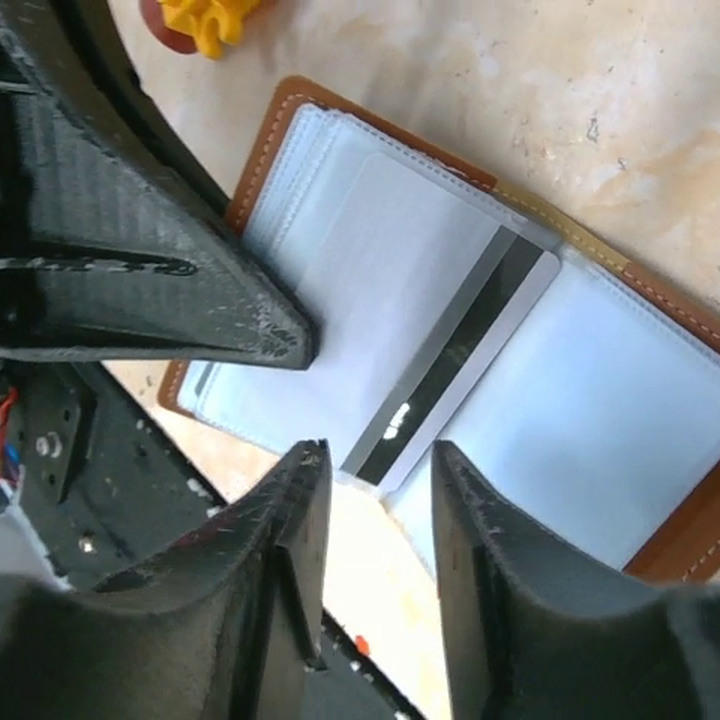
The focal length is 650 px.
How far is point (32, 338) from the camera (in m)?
0.163
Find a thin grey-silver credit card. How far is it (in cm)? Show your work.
Pixel: (513, 270)
Endpoints: (423, 345), (476, 382)
Size in the image = sqrt((476 - 423)^2 + (382 - 345)^2) = 65 px
Physical size: about 1.7 cm
Depth = focal length * physical size / size in the image = 650 * 1.7 / 65 = 17.0 cm
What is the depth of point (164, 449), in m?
0.287
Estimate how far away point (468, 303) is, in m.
0.163
